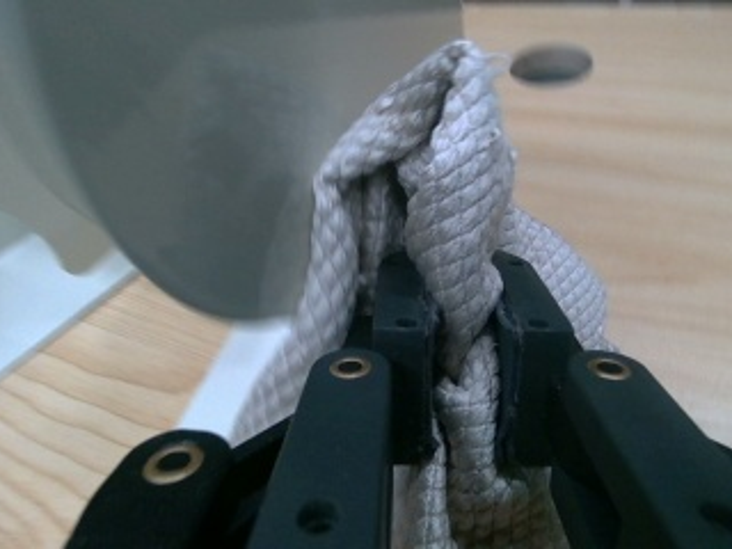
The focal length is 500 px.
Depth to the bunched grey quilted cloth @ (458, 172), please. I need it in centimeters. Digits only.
8.3
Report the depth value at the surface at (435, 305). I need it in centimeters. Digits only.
8.7
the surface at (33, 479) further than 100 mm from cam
yes
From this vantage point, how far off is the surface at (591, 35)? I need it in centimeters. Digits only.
30.8
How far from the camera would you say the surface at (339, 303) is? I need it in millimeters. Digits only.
95
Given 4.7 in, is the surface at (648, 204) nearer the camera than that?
no
